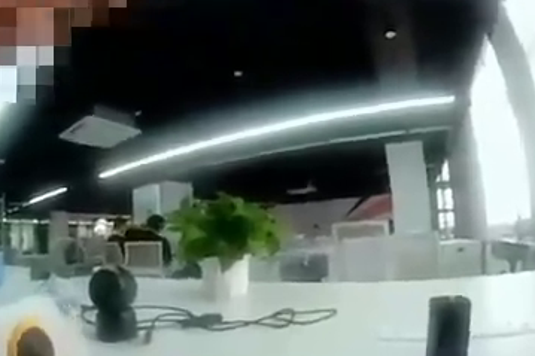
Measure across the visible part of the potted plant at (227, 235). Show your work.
Physical span ~ 24.0 cm
Edge pixels: (197, 263), (260, 206)
Span in pixels = sqrt((260 - 197)**2 + (263 - 206)**2) = 85 px
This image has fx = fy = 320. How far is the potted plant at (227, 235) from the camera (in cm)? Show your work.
Depth = focal length * physical span / span in pixels = 320 * 24.0 / 85 = 90.4 cm
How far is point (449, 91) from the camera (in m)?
3.010
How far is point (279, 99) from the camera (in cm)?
341.7
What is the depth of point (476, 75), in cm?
256.8
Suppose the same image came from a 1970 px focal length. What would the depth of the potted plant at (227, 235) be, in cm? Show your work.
Depth = focal length * physical span / span in pixels = 1970 * 24.0 / 85 = 556.2 cm
